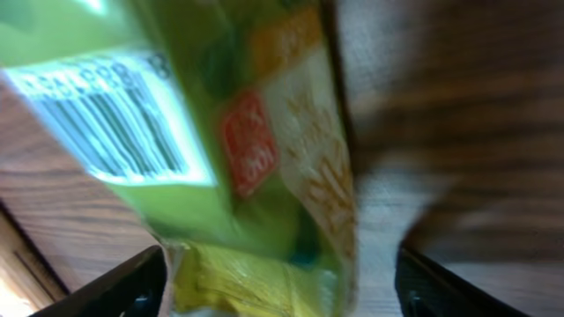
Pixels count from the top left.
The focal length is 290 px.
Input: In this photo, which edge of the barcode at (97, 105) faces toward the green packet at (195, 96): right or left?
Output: Right.
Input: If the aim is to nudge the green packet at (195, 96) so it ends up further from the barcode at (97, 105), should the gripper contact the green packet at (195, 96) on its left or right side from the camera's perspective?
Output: Left.
